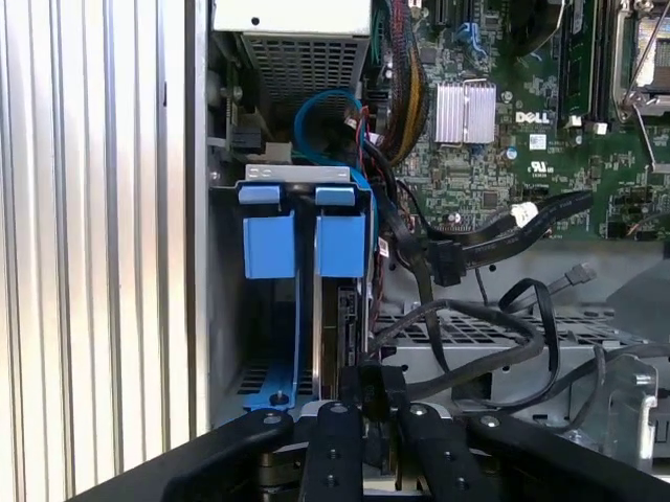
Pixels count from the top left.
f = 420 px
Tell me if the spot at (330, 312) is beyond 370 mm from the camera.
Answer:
Nope
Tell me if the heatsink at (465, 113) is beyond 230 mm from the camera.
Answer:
Yep
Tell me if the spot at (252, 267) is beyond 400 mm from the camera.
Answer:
Nope
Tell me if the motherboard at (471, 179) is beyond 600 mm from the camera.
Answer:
Nope
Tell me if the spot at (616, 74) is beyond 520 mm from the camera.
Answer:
Nope
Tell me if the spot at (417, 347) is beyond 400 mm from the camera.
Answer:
Nope
